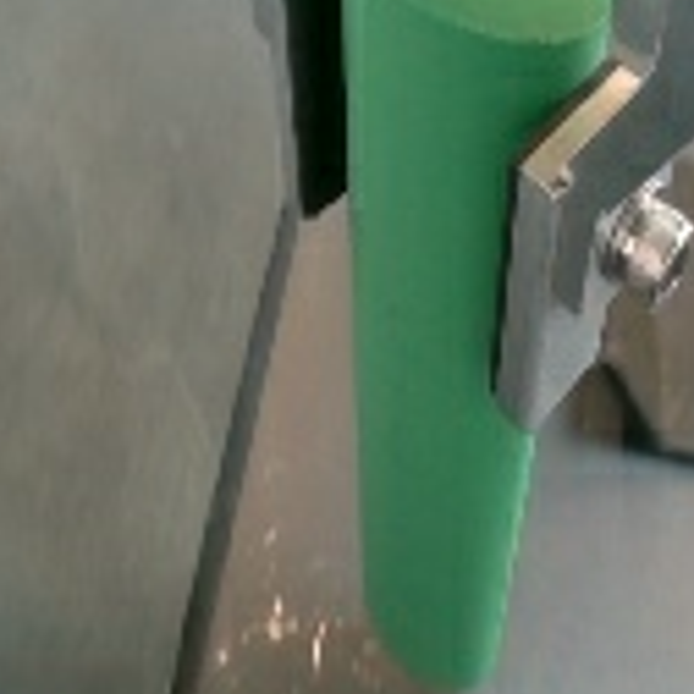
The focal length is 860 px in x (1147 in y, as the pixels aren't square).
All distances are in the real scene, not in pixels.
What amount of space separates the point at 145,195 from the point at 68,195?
29mm

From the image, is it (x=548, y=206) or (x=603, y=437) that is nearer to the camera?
(x=548, y=206)

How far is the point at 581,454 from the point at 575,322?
18.2cm

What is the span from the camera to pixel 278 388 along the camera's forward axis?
1.030 ft

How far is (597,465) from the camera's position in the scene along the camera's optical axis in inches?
11.68

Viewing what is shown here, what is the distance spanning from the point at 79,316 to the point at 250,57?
0.438ft

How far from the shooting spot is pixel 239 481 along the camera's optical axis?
29.4 cm

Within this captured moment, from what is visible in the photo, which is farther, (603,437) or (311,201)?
(603,437)

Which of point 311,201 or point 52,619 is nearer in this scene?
point 311,201

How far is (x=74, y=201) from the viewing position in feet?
0.90

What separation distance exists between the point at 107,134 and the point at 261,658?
0.14 m

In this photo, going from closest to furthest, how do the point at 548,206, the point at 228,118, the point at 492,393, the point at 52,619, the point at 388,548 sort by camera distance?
the point at 548,206, the point at 492,393, the point at 388,548, the point at 52,619, the point at 228,118

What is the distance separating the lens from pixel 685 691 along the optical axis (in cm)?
25.4

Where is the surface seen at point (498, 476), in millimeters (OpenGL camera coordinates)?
(30, -20, -170)

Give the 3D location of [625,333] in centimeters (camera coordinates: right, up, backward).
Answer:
(9.5, 0.3, -28.9)

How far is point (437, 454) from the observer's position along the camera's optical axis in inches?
6.45

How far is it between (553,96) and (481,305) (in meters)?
0.03

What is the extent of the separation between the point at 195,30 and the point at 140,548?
0.528ft

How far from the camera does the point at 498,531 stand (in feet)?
0.60

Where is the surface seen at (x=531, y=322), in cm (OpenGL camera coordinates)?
(2.8, 0.3, -12.8)

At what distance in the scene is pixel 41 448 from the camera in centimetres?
24.1

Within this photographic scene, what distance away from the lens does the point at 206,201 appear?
1.037 ft

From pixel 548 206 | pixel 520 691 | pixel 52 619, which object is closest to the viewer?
pixel 548 206
